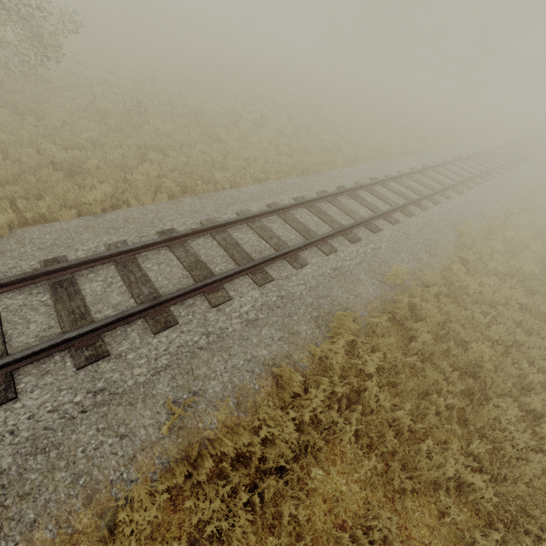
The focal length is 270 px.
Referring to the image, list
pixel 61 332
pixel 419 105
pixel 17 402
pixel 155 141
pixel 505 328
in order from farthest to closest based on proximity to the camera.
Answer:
pixel 419 105
pixel 155 141
pixel 505 328
pixel 61 332
pixel 17 402

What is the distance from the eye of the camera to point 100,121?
36.7ft

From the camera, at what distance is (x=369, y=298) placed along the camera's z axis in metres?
6.36

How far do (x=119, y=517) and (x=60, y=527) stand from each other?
68cm

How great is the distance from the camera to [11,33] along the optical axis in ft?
58.7

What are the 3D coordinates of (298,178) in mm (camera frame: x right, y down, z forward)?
(940, -3521, 10195)

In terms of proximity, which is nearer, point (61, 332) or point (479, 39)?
point (61, 332)

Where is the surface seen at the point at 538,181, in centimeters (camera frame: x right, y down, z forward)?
(1620, -559, 1664)

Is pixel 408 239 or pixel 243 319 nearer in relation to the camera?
pixel 243 319

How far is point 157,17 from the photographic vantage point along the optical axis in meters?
31.0

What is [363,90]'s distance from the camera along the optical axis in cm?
2923

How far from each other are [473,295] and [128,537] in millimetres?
8827

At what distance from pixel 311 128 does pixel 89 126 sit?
1121 cm

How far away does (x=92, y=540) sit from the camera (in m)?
3.07

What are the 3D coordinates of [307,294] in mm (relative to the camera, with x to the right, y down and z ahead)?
(758, 477, 5988)

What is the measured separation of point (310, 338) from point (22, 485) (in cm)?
428

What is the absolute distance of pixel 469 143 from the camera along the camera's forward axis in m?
20.2

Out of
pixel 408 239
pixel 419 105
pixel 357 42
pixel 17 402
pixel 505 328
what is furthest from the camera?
pixel 357 42

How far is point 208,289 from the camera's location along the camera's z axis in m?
5.25

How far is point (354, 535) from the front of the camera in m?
3.65

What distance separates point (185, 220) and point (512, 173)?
1919 centimetres

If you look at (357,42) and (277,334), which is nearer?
(277,334)
